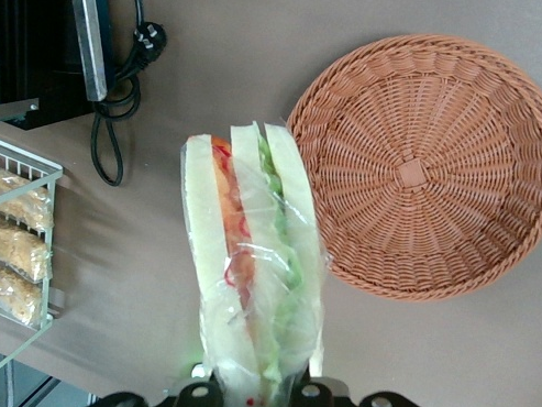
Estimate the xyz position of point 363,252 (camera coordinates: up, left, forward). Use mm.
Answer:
(-61, -116, 526)

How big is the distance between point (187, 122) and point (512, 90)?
0.376 metres

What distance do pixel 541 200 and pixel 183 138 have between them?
1.403 ft

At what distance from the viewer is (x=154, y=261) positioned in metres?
0.664

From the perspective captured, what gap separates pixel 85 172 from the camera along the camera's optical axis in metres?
0.639

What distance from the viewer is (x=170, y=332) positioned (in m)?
0.710

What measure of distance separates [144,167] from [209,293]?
503 millimetres

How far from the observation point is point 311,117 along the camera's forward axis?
1.524 feet

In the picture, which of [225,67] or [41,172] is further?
[41,172]

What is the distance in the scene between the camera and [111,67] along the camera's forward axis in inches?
20.83

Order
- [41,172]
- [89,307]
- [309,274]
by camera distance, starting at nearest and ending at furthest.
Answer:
[309,274]
[41,172]
[89,307]

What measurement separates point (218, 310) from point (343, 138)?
0.389m

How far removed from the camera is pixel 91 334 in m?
0.769

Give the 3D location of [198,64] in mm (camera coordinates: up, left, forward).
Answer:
(167, 86, 526)

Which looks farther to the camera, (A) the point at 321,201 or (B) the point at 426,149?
(A) the point at 321,201

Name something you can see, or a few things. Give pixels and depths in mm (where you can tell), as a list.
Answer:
- sandwich [251, 253]: 134 mm
- power cable [117, 111]
- round reddish-brown wicker basket [429, 165]: 469 mm

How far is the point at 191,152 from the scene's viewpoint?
158mm

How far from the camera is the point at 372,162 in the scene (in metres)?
0.489
